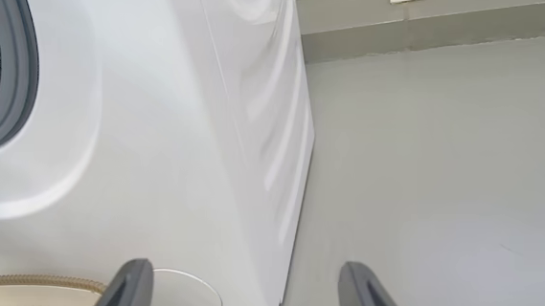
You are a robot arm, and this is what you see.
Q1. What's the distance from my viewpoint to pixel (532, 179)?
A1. Pixel (532, 179) lies at roughly 0.700 meters from the camera.

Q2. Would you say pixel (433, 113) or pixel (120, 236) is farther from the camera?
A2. In this photo, of pixel (433, 113) and pixel (120, 236), the more distant one is pixel (433, 113).

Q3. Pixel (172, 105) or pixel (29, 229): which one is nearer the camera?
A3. Looking at pixel (172, 105) and pixel (29, 229), what sits nearer the lens is pixel (172, 105).

